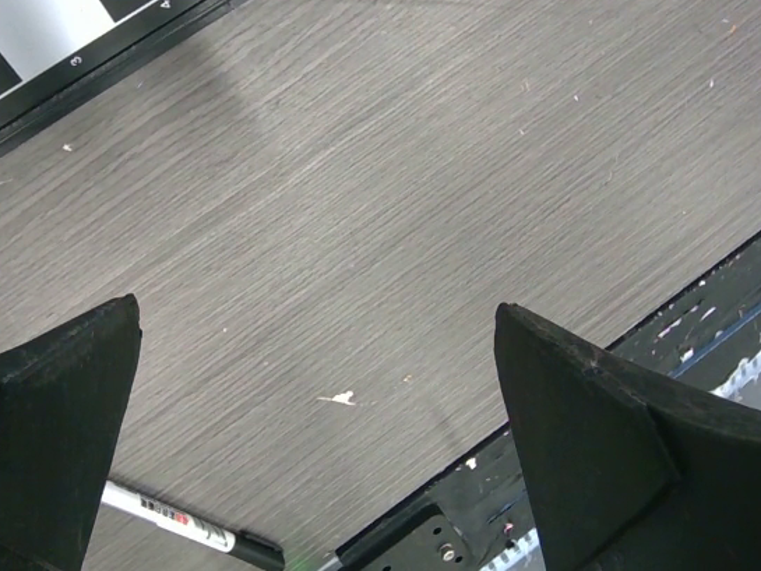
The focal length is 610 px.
Prompt: The marker at [187, 528]: left or right of the hand?
Response: left

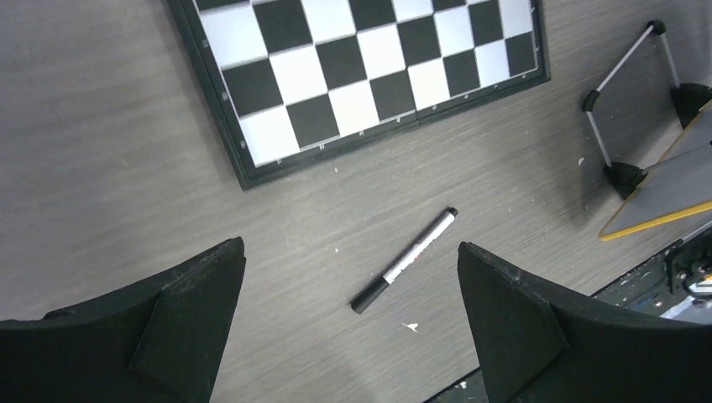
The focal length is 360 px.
Prompt: The marker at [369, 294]: left or right of the hand?
Response: right

